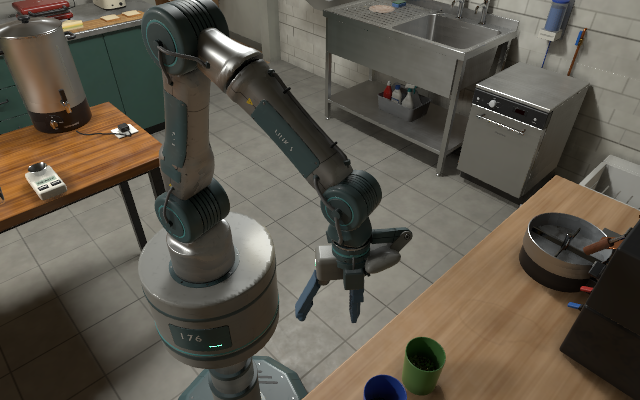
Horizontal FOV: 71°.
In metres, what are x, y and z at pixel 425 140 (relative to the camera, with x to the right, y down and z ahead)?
(0.751, -0.423, 3.178)

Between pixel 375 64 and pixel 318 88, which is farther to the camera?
pixel 318 88

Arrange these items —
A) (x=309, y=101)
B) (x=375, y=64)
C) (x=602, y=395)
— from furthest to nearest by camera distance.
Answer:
(x=309, y=101) → (x=375, y=64) → (x=602, y=395)

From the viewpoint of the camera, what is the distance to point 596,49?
264.1cm

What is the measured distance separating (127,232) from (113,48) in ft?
4.267

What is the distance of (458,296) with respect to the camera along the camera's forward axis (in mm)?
1183

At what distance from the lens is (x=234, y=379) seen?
1.387 m

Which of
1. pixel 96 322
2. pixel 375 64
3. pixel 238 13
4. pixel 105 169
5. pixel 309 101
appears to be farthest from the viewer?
pixel 238 13

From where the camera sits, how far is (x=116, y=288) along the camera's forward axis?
7.725ft

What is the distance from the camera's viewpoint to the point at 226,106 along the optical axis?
13.166 ft

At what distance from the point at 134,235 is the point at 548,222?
2251 millimetres

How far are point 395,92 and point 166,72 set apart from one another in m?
2.875

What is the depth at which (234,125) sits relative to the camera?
3740 millimetres

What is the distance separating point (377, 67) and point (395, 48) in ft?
0.718

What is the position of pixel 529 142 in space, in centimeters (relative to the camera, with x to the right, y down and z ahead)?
(121.7, -33.4, 259.4)

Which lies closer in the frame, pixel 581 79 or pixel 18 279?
pixel 18 279

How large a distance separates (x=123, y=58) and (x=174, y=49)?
280.8 centimetres

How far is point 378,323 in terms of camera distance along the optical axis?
219.1cm

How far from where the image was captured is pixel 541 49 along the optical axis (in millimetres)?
2868

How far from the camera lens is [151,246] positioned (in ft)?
3.784

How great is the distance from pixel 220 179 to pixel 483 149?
1.772 m

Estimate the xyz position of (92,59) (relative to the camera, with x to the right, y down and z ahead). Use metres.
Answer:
(-1.520, -0.939, 2.983)

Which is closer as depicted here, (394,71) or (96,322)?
(96,322)
